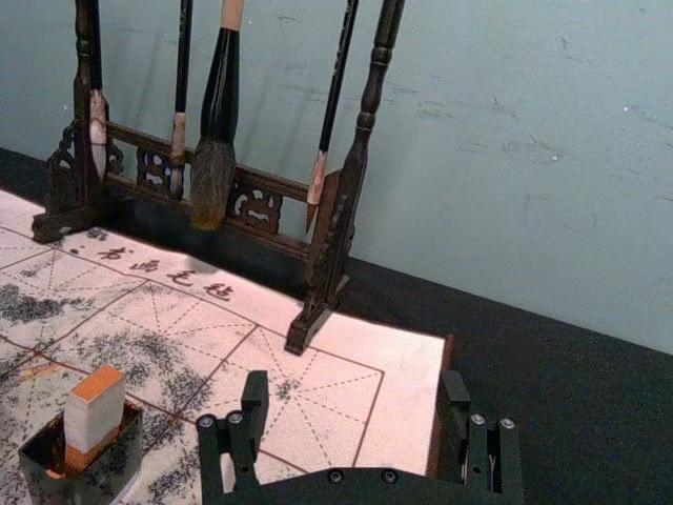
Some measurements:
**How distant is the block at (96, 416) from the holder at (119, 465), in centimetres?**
That's roughly 4.4 centimetres.

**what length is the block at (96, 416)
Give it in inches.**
Looks like 1.6 inches.

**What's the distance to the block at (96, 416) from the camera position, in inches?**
Maybe 5.9 inches.

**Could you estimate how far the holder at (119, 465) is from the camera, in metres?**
Depth: 0.178 metres.

